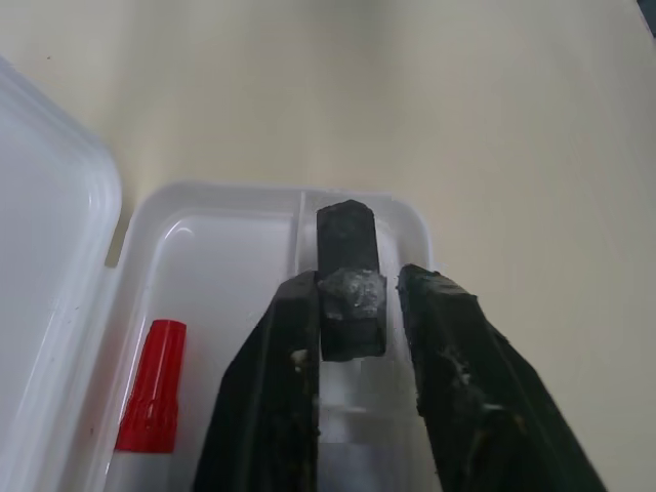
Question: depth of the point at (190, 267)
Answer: 14.5 centimetres

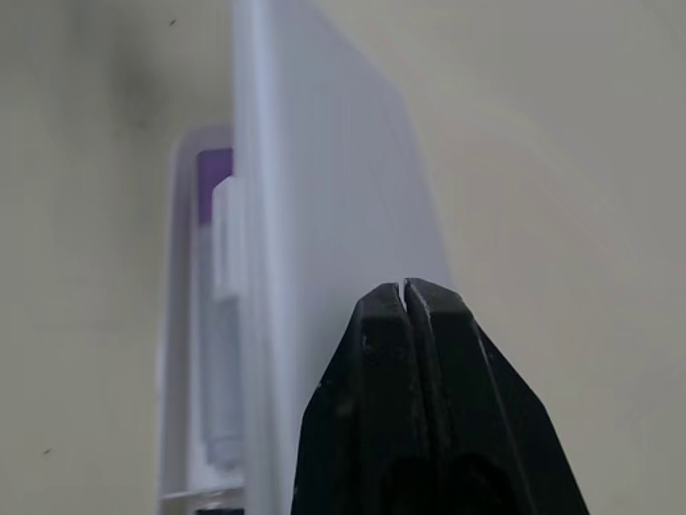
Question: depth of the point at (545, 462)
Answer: 5.9 centimetres

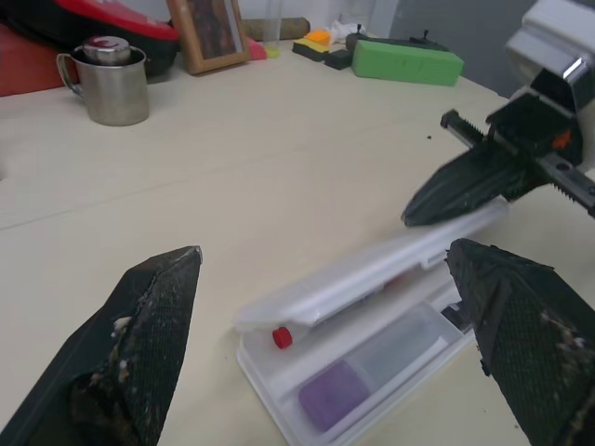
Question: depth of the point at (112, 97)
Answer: 47.0 centimetres

